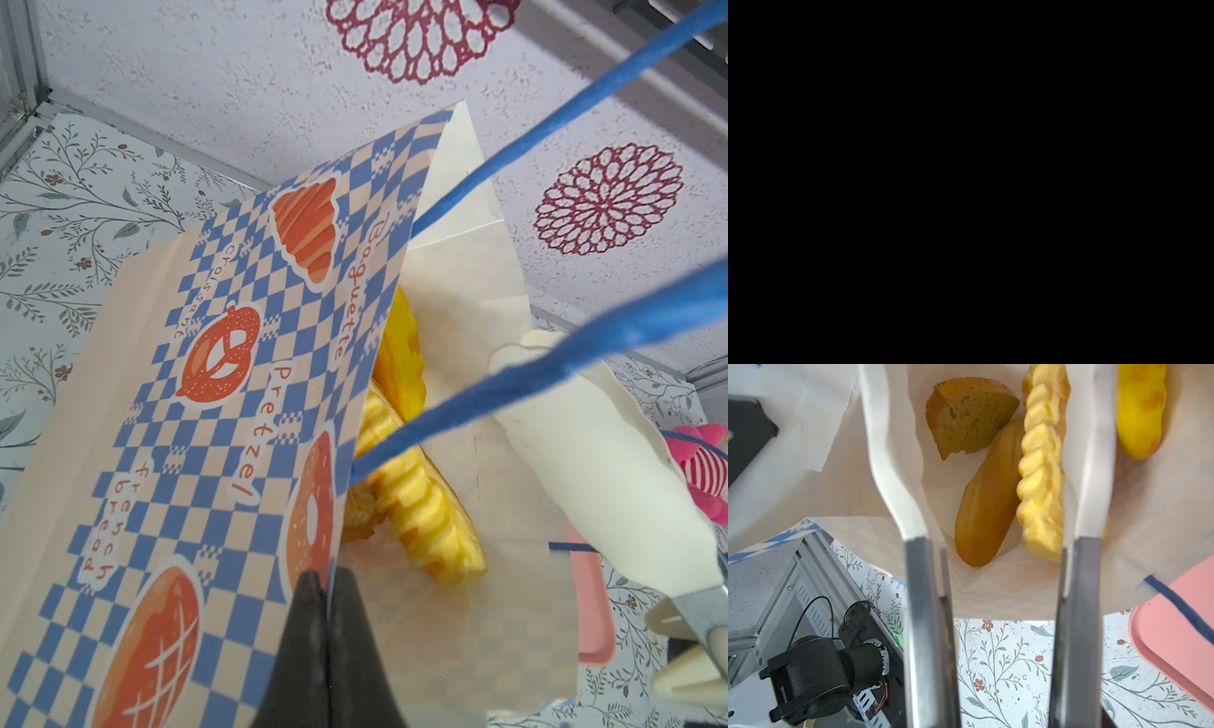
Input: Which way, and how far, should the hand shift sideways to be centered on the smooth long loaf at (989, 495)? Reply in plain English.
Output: 0.9 cm to the left, approximately.
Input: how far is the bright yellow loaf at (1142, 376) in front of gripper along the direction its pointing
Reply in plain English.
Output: Close to 13.2 cm.
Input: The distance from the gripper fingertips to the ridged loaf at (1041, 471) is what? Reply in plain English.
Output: approx 11.1 cm
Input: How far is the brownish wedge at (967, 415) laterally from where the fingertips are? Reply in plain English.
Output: My estimate is 2.4 cm to the left.
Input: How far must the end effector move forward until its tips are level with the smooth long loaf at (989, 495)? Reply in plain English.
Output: Still 12.8 cm.
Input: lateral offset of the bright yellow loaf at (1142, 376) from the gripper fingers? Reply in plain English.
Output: 8.9 cm to the right, approximately.
